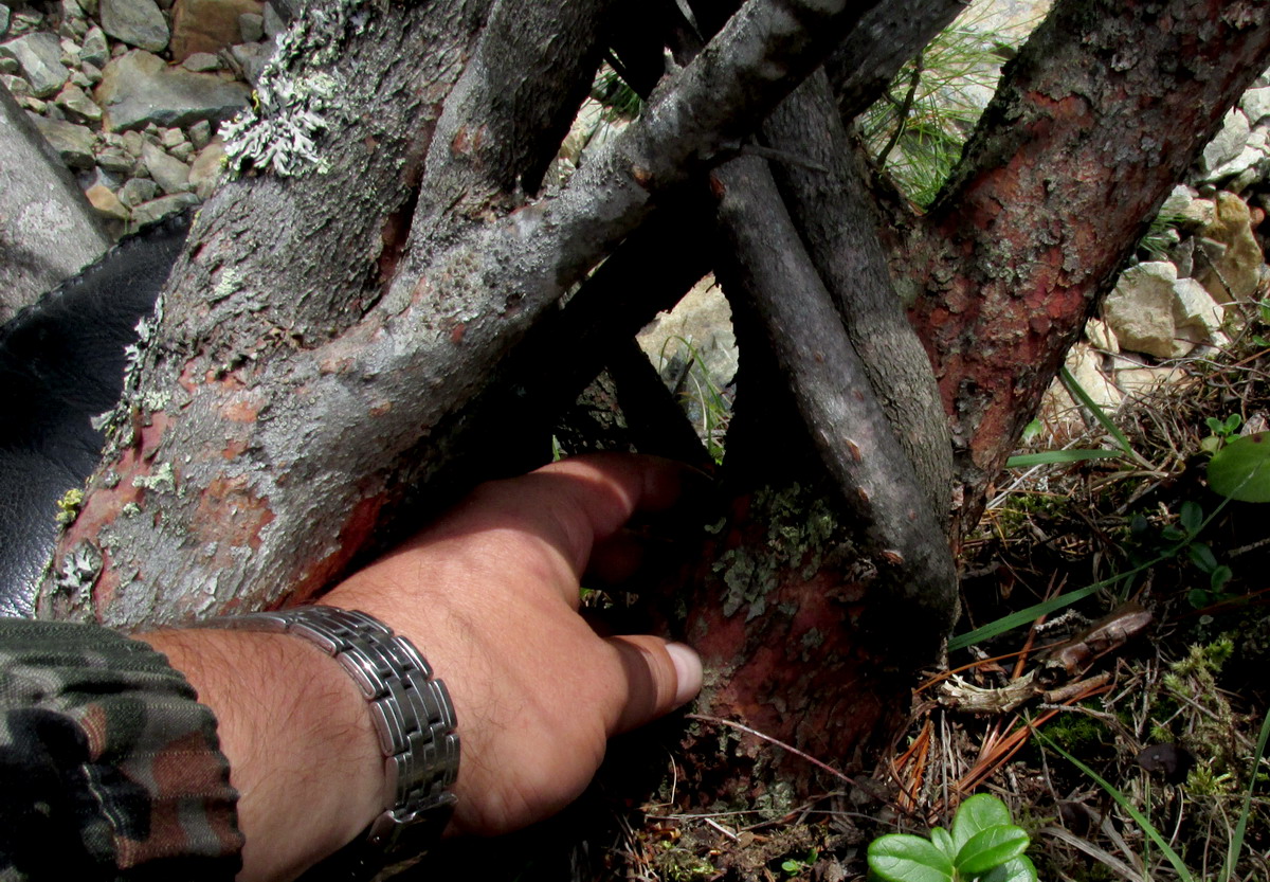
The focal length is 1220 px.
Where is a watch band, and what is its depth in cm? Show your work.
Position in the image: (393, 716)
Edge pixels: (324, 607), (443, 827)
Size in pixels = sqrt((443 - 324)^2 + (827 - 607)^2) = 250 px
True size: about 6.0 cm
Depth = focal length * true size / size in pixels = 1220 * 6.0 / 250 = 29.3 cm
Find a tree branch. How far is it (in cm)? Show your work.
Position in the image: (839, 401)
Edge pixels: (729, 165), (942, 634)
Size in pixels = sqrt((942 - 729)^2 + (634 - 165)^2) = 515 px
True size: about 12.7 cm
Depth = focal length * true size / size in pixels = 1220 * 12.7 / 515 = 30.1 cm
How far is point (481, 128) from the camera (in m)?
0.306
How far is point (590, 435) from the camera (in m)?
0.427
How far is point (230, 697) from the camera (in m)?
0.266
